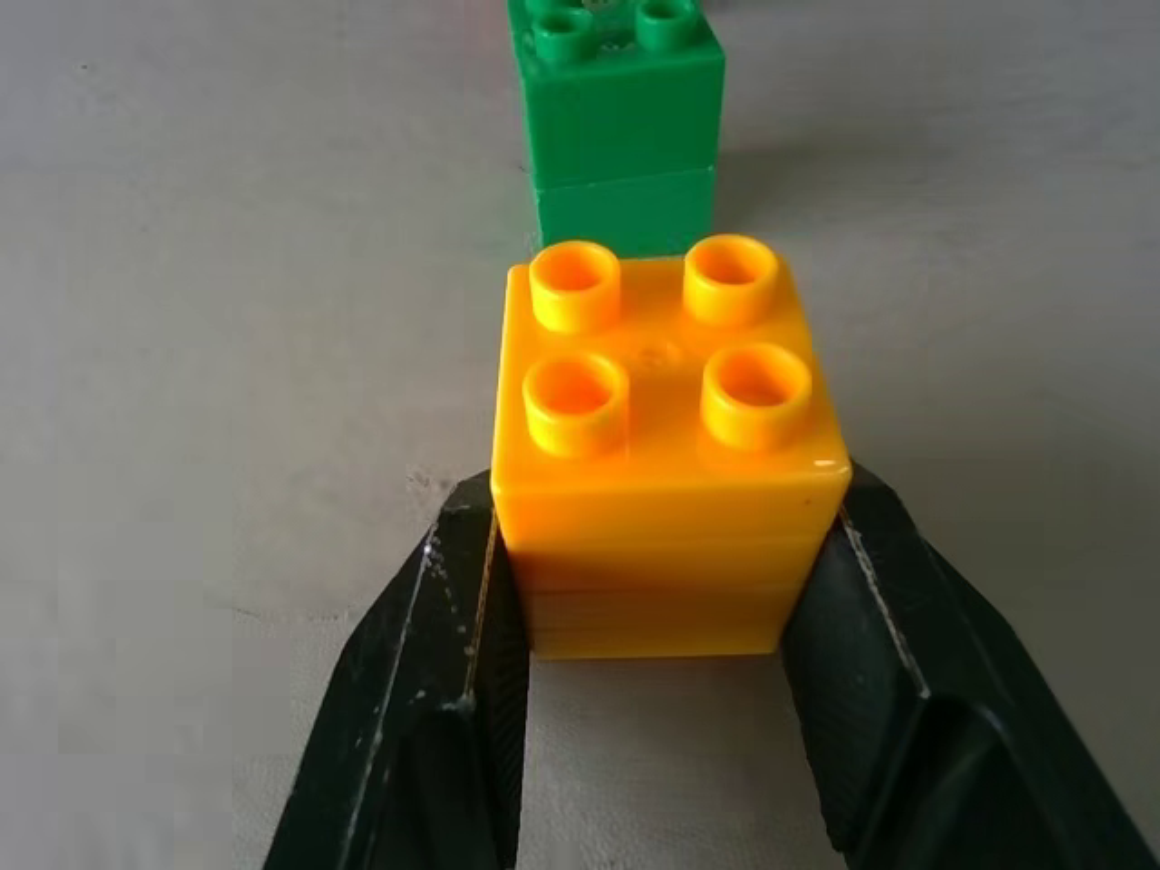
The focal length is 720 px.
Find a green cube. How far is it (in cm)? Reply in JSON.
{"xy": [617, 109], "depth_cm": 11.6}
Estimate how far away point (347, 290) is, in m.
0.13
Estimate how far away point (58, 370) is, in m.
0.12
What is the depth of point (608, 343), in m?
0.08
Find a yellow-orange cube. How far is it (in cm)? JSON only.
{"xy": [660, 455], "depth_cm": 6.9}
